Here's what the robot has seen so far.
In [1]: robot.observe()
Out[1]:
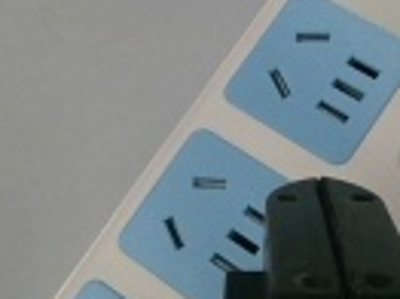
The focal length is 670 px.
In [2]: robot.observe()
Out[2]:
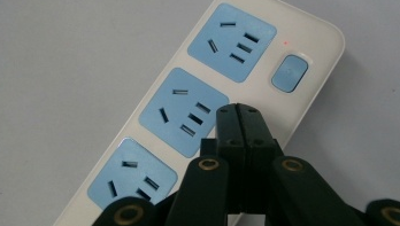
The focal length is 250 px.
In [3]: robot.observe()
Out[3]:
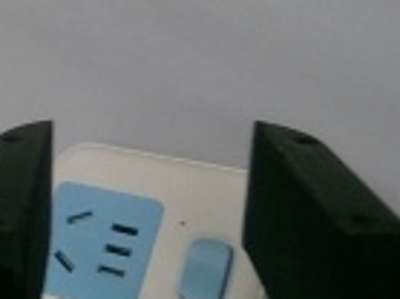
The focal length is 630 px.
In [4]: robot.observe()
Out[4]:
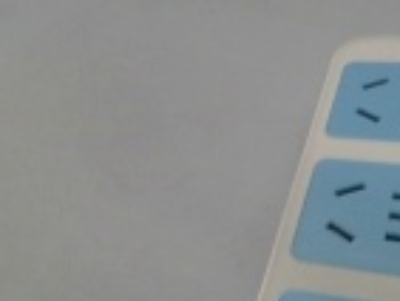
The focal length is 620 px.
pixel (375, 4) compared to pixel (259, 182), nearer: pixel (259, 182)
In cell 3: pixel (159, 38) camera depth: 0.242 m
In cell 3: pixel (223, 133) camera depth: 0.221 m
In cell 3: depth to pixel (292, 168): 0.088 m
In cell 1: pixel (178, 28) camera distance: 0.199 m
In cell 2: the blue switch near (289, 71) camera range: 0.113 m
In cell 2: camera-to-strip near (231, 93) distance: 0.117 m
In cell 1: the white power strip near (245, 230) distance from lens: 0.145 m
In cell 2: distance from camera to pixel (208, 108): 0.117 m
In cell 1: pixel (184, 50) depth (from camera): 0.196 m
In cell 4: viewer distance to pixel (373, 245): 0.147 m
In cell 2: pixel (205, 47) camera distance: 0.124 m
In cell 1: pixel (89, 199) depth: 0.189 m
